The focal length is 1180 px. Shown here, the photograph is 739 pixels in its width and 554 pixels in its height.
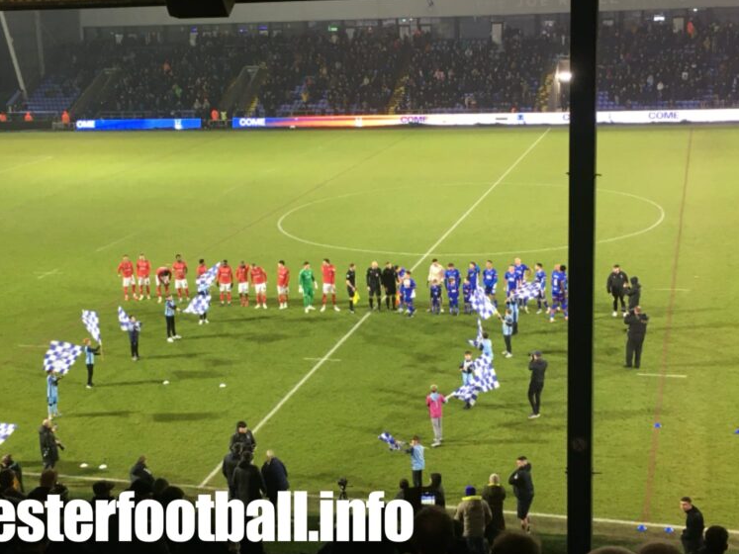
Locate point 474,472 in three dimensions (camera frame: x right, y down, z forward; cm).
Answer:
(167, 312, 1895)

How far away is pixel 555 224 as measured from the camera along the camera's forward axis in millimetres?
38474

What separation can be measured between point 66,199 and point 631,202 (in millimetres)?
21753

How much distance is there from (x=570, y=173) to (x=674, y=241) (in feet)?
79.6

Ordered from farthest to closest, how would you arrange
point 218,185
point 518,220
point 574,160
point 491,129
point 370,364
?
point 491,129
point 218,185
point 518,220
point 370,364
point 574,160

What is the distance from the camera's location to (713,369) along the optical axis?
23626 millimetres

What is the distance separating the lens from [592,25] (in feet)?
39.0

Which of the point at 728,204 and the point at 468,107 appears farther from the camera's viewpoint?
the point at 468,107

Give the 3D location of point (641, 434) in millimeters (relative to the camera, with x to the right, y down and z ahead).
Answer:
(4630, 2689, 20353)

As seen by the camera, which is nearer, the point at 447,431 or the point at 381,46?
the point at 447,431

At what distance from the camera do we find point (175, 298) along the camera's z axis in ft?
100

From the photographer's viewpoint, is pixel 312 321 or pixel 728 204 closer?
pixel 312 321

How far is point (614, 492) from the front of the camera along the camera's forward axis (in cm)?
1823

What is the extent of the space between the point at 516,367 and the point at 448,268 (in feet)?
16.6

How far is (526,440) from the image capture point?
793 inches

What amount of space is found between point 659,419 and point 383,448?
4.96 metres

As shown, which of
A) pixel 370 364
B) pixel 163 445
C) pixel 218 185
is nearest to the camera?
pixel 163 445

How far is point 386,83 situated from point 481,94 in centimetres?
633

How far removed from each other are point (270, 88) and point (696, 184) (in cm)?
3811

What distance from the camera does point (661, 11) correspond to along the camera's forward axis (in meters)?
75.5

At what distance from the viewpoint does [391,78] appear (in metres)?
76.1

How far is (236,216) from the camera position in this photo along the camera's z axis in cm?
4148

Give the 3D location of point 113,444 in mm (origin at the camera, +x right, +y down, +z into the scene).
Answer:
(-4469, 2927, 20414)
